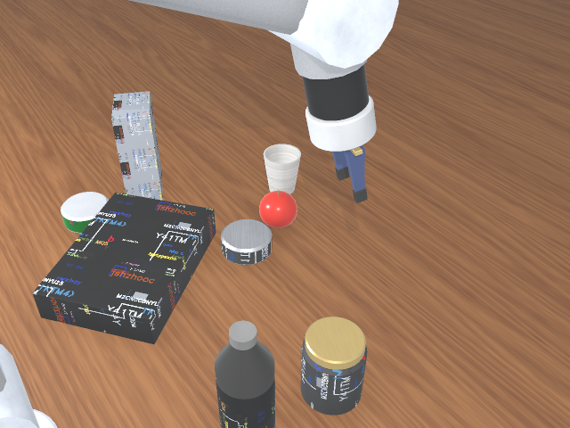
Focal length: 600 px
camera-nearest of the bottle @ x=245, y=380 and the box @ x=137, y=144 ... bottle
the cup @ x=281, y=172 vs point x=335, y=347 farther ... cup @ x=281, y=172
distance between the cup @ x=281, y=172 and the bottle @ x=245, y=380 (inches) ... 20.3
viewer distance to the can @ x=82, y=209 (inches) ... 40.9
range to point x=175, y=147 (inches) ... 49.9
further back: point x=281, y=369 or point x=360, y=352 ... point x=281, y=369
